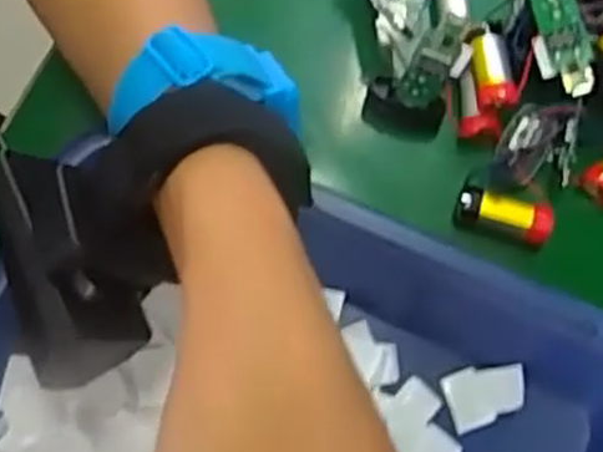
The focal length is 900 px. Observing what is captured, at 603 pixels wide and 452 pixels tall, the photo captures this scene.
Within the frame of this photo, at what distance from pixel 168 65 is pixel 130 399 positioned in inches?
5.28

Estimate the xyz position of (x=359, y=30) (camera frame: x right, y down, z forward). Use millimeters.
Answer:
(26, -89, 399)

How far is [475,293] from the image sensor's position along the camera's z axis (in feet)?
1.099

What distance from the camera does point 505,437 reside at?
34.3 centimetres

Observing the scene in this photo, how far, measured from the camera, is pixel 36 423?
1.077 ft

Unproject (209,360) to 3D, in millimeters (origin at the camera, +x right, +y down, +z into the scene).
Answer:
(-21, 30, 211)

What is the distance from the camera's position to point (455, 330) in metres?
0.348

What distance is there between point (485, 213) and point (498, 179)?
0.027 m

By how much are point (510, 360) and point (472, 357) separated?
1.4cm

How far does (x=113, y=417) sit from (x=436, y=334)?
12.4cm

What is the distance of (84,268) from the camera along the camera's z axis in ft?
0.829

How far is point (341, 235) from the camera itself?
0.338 meters

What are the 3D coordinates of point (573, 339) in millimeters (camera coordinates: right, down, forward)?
(98, 40, 329)

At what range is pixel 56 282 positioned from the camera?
25.2 cm

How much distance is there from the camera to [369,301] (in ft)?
1.150

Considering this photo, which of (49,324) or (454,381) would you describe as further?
(454,381)

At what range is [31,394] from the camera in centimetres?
32.9

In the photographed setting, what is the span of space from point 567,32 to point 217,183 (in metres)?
0.168
